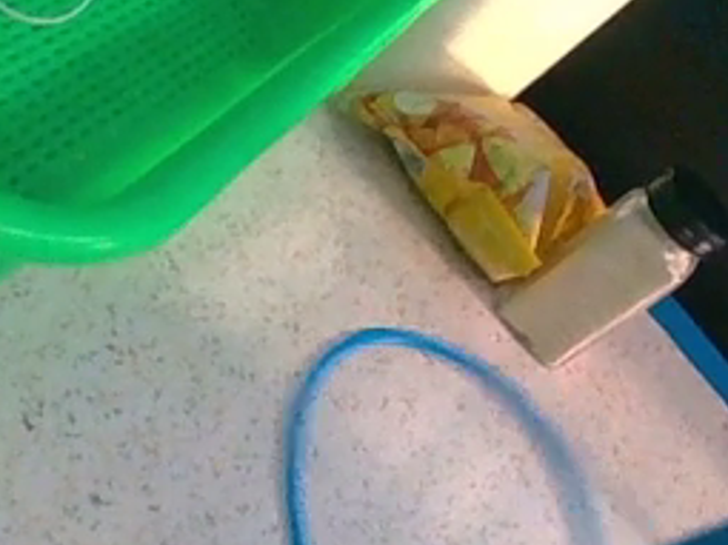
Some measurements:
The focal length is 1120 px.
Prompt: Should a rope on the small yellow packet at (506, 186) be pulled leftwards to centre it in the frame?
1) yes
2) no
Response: 1

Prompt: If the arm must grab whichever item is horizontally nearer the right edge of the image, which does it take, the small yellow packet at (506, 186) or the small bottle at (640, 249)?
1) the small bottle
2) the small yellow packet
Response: 1

